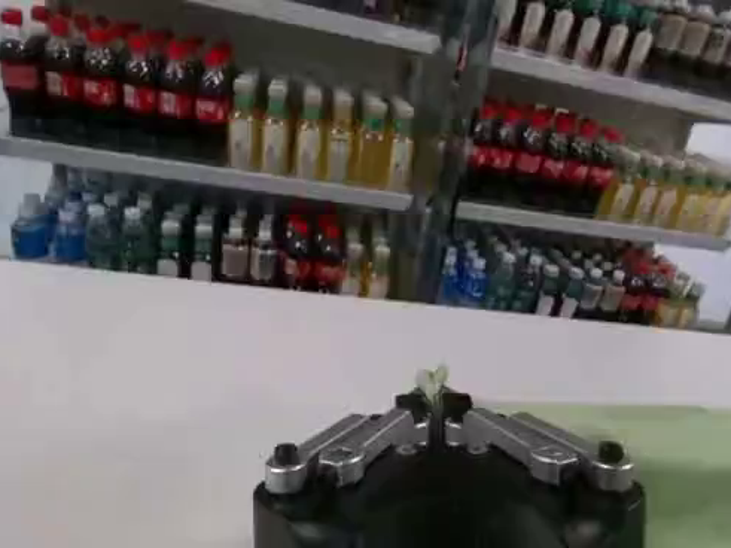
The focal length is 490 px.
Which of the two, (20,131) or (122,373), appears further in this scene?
(20,131)

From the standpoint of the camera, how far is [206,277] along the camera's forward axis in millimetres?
1203

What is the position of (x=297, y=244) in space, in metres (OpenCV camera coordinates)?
(-0.162, -0.070, 1.206)

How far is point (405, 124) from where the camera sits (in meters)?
1.15

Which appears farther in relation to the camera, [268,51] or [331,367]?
[268,51]

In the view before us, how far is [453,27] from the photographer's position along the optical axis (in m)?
1.04

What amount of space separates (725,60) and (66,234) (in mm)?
1645

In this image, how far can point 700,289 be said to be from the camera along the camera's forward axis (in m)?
1.42

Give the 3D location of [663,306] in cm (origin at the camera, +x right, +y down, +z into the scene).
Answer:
(89.2, 9.5, 139.8)

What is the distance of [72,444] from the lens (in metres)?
0.28

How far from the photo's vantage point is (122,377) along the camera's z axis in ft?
1.12

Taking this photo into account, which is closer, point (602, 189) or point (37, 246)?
point (37, 246)

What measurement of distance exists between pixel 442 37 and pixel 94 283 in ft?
2.98

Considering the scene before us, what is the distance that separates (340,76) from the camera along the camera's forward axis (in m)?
1.34

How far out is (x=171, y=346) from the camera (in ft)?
1.25

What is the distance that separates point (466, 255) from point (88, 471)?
1167 mm

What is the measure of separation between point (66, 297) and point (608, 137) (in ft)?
4.12
